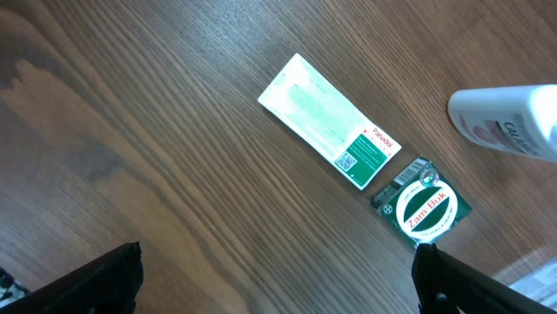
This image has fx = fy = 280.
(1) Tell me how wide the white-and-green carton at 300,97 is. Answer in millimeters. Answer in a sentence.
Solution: To fit around the white-and-green carton at 300,97, the fingers should spread 48 millimeters.
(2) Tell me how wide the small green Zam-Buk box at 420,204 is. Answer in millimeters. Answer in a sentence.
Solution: To fit around the small green Zam-Buk box at 420,204, the fingers should spread 61 millimeters.
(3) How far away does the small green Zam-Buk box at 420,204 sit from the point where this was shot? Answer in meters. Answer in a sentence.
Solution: The estimated depth of the small green Zam-Buk box at 420,204 from the camera is 0.249 meters.
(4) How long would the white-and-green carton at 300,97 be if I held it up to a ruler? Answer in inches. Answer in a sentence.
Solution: The physical length of the white-and-green carton at 300,97 comes to roughly 4.6 inches.
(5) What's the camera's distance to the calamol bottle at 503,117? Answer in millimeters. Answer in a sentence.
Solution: The calamol bottle at 503,117 sits 189 millimeters from the camera.
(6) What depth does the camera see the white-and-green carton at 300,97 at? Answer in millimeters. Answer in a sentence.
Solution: The range from the camera to the white-and-green carton at 300,97 is 233 millimeters.
